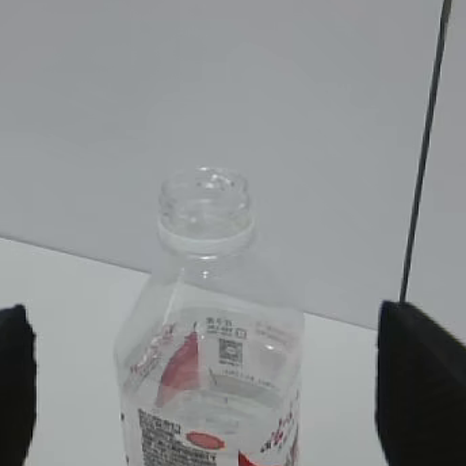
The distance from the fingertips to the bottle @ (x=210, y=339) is 4 inches.
